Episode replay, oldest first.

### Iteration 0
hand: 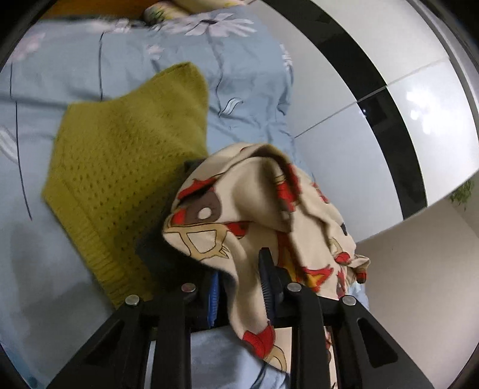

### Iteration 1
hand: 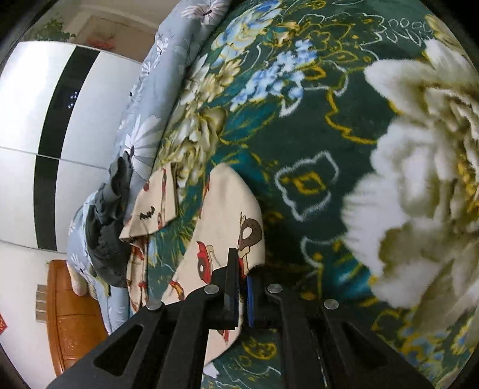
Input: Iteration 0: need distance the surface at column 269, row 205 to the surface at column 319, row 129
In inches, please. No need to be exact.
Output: approximately 47 in
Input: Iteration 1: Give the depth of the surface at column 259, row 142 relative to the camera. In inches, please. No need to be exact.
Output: approximately 7 in
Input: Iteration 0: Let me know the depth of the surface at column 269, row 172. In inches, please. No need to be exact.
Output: approximately 5 in
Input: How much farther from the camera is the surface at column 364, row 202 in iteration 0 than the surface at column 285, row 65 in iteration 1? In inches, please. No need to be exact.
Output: 41 in
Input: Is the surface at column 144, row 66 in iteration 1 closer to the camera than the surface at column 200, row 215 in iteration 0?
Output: no
